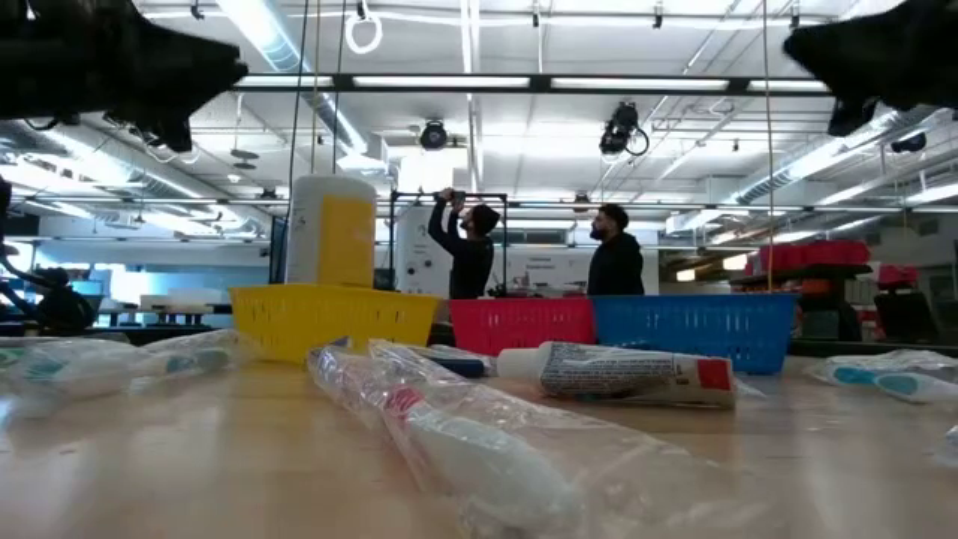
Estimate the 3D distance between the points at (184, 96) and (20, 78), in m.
0.103
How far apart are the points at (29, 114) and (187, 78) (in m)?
0.114
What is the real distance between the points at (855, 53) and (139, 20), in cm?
53.2
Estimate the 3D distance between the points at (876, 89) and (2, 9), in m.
0.697
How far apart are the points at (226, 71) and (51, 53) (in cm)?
11.4
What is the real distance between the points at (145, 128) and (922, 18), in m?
0.613
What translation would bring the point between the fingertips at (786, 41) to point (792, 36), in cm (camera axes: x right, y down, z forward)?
-0.2, 0.1, -1.0
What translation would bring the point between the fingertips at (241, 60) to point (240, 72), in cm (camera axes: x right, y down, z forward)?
-0.6, 0.6, 0.9
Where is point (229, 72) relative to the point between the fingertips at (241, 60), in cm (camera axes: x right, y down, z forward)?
-1.4, 0.7, 0.8
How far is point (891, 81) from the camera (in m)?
0.385
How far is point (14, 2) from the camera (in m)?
0.379
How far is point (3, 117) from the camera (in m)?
0.371
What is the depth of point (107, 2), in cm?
39.0
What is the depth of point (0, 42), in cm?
35.4
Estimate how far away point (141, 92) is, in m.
0.405
